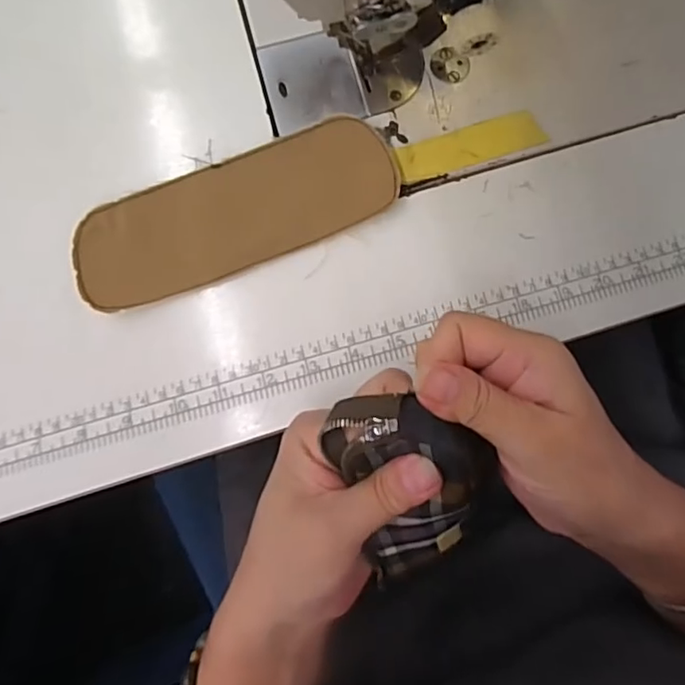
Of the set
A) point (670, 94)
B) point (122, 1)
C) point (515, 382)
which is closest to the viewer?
point (515, 382)

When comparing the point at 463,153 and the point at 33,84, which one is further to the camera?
the point at 33,84

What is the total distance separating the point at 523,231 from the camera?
0.314 meters

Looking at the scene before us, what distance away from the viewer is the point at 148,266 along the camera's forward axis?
1.107 feet

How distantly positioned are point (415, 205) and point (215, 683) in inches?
10.22

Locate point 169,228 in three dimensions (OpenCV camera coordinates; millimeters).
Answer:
(-100, -72, 337)

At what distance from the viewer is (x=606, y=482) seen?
22.7 cm

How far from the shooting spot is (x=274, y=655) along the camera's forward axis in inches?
11.53

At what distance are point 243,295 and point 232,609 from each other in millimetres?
155

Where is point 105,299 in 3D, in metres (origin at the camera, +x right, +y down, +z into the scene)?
(-0.132, -0.029, 0.335)

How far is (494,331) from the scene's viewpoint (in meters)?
0.240

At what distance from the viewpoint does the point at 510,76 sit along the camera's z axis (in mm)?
314

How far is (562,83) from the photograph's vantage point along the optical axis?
1.011 feet

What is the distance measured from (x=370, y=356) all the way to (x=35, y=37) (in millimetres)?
303

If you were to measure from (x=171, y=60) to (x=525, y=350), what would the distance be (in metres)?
0.338

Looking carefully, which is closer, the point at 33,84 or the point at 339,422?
the point at 339,422

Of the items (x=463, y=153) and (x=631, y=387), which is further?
(x=631, y=387)

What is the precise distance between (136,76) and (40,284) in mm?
162

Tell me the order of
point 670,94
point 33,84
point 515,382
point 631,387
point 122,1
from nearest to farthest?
point 515,382
point 670,94
point 33,84
point 122,1
point 631,387

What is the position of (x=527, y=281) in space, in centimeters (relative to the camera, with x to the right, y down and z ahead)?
(11.1, -3.8, 31.3)

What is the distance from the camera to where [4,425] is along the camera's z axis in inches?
13.68

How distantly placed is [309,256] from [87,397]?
14.6 cm

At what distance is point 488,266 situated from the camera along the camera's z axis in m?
0.316
